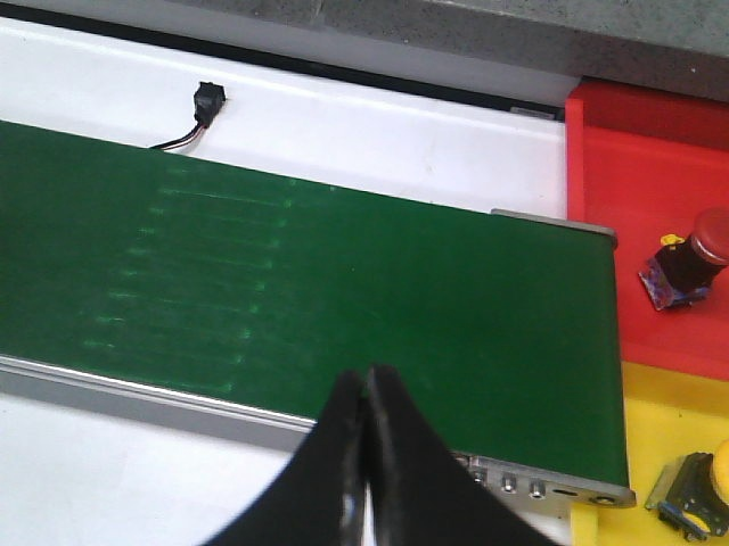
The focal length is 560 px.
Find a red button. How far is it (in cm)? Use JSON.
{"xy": [712, 222], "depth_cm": 34.6}
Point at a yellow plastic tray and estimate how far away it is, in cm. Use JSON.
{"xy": [677, 412], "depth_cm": 35.9}
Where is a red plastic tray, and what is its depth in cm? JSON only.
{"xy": [646, 150], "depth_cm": 48.1}
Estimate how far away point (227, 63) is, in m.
0.510
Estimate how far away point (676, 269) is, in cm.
37.3
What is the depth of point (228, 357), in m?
0.288
